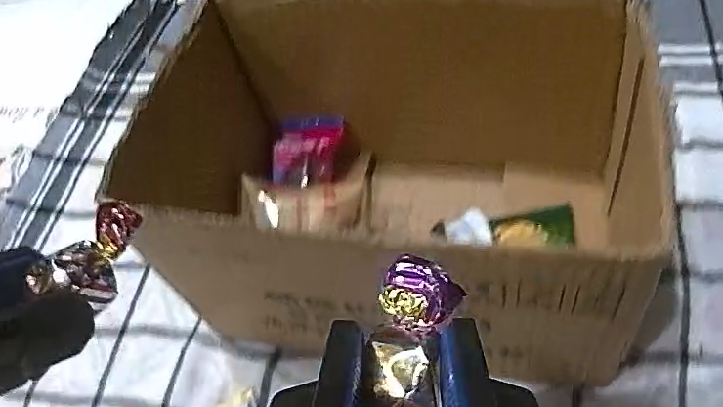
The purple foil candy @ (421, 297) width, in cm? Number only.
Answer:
1.8
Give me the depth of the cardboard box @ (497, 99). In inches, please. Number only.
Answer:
13.5
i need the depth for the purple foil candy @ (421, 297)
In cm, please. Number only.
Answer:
13.0
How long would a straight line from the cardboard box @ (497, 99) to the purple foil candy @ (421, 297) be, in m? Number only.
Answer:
0.229
